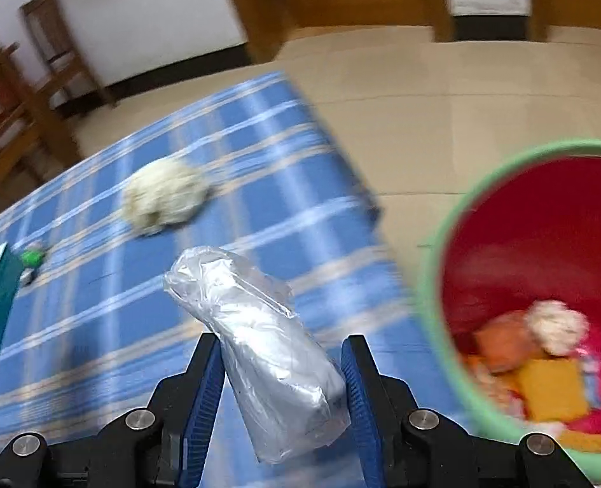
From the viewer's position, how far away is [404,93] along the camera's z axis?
1305 mm

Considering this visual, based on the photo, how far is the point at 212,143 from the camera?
348 mm

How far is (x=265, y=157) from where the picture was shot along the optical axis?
1.010 ft

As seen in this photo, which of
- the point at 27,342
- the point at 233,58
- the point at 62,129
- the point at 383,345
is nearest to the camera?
the point at 383,345

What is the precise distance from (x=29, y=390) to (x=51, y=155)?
225.0cm

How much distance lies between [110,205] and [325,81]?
1.365 m

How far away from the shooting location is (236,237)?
0.258 m

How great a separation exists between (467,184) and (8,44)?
282.5 centimetres

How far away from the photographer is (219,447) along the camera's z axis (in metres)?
0.169

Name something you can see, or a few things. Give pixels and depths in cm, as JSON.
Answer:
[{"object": "crumpled silver plastic wrapper", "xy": [269, 349], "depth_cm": 10.6}]

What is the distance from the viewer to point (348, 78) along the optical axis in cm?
148.3

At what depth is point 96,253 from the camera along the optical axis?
0.299m

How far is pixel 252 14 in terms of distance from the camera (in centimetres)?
163.4

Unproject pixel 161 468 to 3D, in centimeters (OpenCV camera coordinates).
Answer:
(-2.6, 4.3, 6.3)

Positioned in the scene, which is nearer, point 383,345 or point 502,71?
point 383,345

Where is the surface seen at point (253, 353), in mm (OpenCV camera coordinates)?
(-13, 30, 106)

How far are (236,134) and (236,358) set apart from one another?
27.3 cm

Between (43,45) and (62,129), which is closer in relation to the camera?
(62,129)
